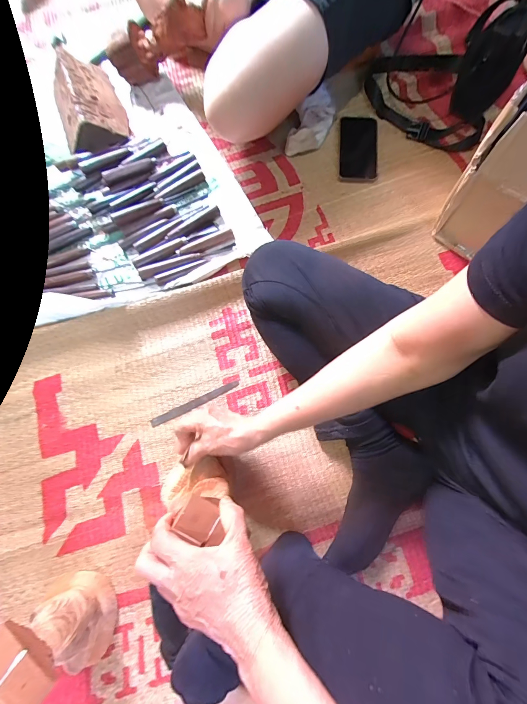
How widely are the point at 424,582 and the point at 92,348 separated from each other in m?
0.65

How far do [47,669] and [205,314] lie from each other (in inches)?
18.48

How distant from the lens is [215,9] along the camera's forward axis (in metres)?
0.50

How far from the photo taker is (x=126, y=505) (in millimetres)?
472

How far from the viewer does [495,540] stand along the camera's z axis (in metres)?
0.25

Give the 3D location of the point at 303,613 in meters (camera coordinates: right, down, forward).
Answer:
(0.039, 0.252, 0.287)

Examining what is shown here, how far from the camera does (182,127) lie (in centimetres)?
61.8

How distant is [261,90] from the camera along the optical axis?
0.49 metres

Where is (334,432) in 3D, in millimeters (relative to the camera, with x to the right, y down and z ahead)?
(109, 123, 455)

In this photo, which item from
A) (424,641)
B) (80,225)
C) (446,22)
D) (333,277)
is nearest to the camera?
(424,641)

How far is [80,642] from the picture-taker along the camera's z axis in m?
0.36

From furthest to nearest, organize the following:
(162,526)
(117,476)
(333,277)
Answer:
(117,476), (333,277), (162,526)

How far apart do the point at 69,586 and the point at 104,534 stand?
3.14 inches

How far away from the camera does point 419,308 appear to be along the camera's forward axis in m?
0.29

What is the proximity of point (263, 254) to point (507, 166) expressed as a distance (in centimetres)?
34.5

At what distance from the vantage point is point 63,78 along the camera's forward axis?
562mm

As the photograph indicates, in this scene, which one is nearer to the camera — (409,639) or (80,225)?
(409,639)

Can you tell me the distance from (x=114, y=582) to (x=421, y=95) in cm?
108.1

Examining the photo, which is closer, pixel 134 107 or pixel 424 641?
pixel 424 641

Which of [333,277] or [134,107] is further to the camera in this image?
[134,107]

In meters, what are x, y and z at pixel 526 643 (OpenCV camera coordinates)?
(0.140, 0.155, 0.158)

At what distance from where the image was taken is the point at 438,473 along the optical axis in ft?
1.21

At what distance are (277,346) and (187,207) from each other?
352mm
